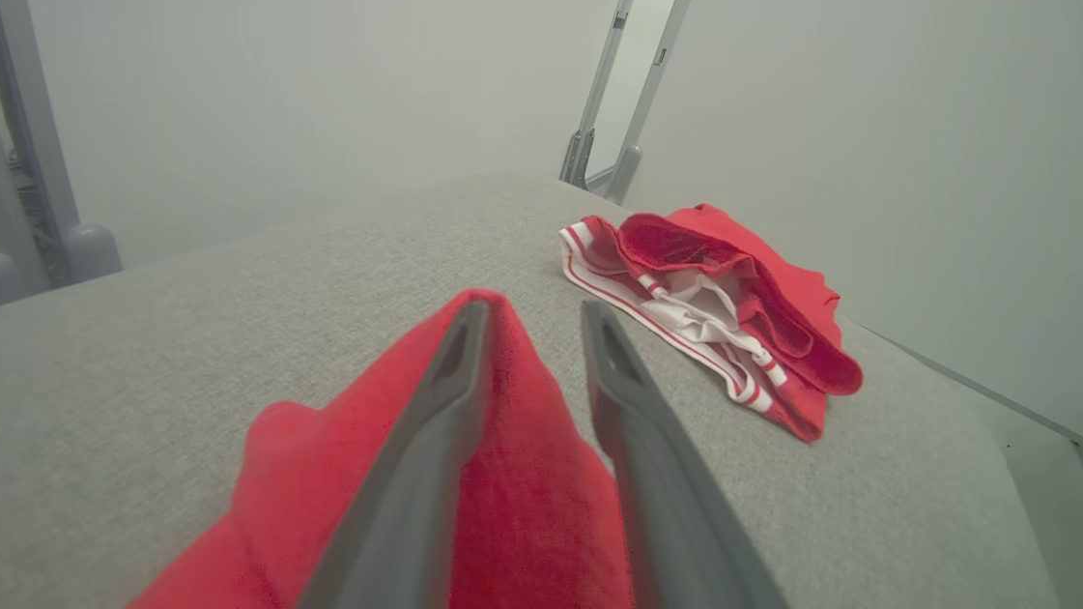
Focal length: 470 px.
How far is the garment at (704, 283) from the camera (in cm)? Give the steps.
Actual size ≈ 16.5 cm
Endpoints: (623, 223), (852, 393)
Apparent size = √((852 - 623)² + (393 - 223)²) = 285 px
Distance = focal length · actual size / apparent size = 470 · 16.5 / 285 = 27.2 cm
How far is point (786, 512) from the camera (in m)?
0.210
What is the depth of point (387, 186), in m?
0.736
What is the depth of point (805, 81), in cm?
87.9
